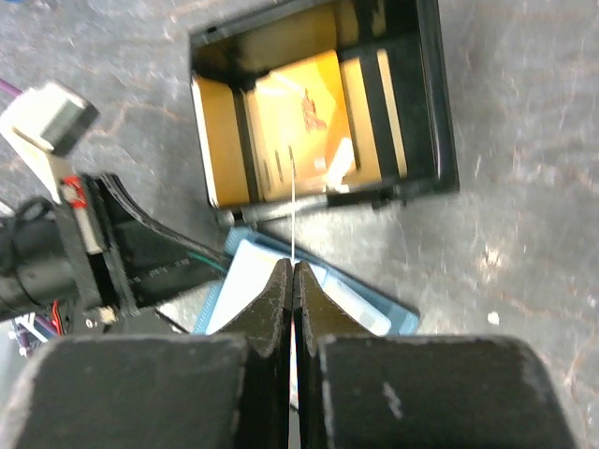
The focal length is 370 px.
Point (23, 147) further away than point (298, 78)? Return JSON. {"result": false}
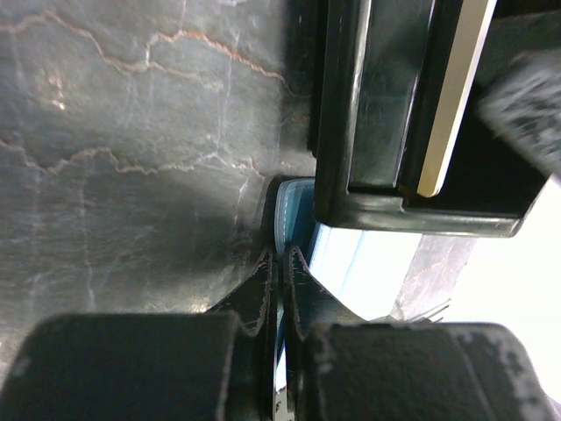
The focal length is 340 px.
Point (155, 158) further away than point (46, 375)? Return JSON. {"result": true}
